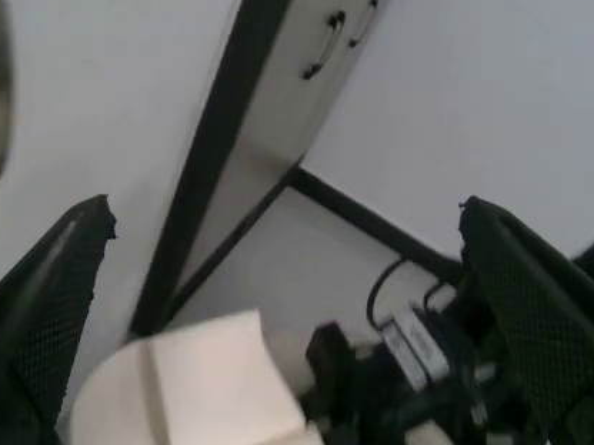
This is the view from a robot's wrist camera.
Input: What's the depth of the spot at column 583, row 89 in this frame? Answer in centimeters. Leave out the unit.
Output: 105.6
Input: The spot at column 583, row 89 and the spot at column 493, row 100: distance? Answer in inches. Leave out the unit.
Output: 6.8
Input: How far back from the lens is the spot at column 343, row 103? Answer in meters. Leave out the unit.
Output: 1.212
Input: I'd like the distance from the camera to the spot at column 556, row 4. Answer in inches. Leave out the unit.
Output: 39.2
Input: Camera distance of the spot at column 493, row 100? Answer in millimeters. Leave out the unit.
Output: 1114
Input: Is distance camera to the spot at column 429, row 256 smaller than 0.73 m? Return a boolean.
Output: false
